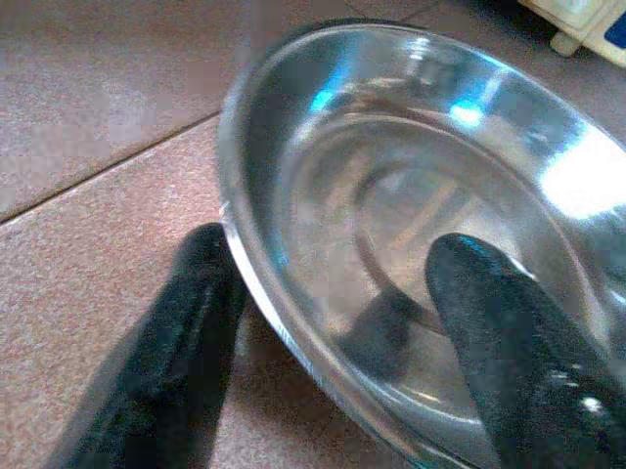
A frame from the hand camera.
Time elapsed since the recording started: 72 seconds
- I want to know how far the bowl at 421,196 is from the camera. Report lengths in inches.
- About 6.2 inches.
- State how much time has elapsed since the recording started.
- 72 seconds
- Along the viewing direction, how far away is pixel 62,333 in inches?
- About 3.7 inches.
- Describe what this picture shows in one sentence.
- Two dark gripper fingers are on either side of the rim of a shiny metal bowl, above a pinkish-brown speckled tiled surface.
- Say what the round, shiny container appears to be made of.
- Shiny metal, likely stainless steel
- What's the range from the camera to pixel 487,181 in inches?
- About 6.9 inches.
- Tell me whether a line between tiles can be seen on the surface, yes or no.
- Yes
